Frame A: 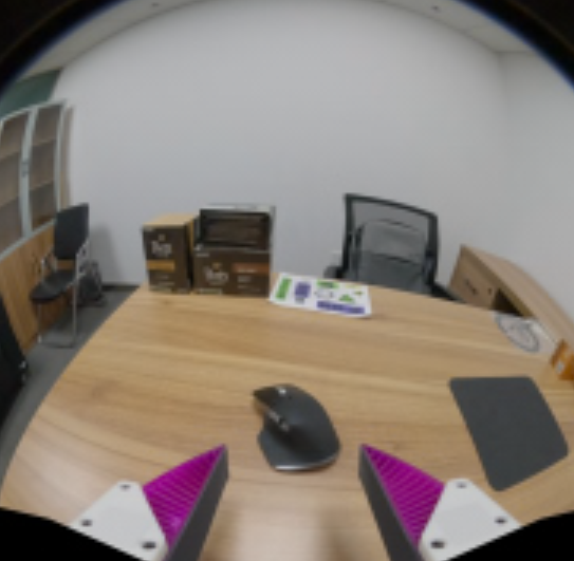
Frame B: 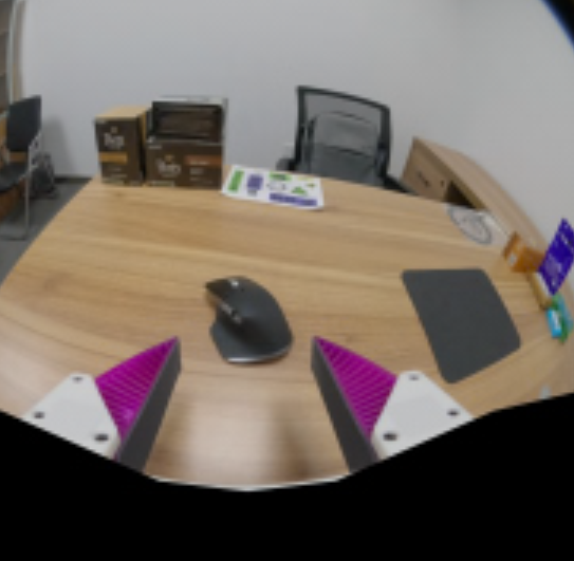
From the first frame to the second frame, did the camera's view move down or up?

down

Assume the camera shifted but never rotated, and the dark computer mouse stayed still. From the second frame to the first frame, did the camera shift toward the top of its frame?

yes

